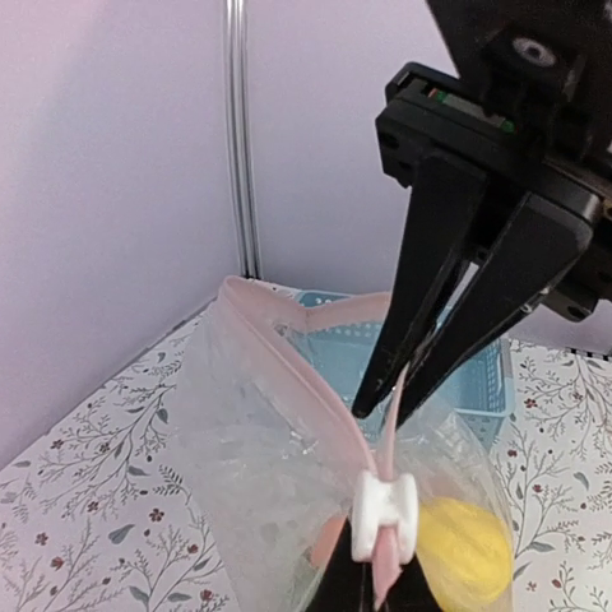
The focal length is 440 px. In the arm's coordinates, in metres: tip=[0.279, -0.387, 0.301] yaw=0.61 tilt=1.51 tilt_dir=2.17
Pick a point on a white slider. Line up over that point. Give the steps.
White slider: pixel (383, 504)
Going straight down, the gripper lands: below the image
Gap right in the image ≈ 0.001 m
Gap up in the image ≈ -0.004 m
Image right, in the arm's axes = (cos(yaw), sin(yaw)) = (cos(0.61), sin(0.61)) = (0.820, 0.573)
Image up, in the arm's axes = (-sin(yaw), cos(yaw)) = (-0.573, 0.820)
Move = gap right × image right + gap up × image up = 0.001 × (0.820, 0.573) + (-0.004) × (-0.573, 0.820) = (0.003, -0.003) m
New position = tip + move = (0.279, -0.387) + (0.003, -0.003) = (0.282, -0.390) m
Distance to move = √(0.003² + (-0.003)²) = 0.004 m
Lined up before moving (within 0.02 m)? 0.004 < 0.02, so yes
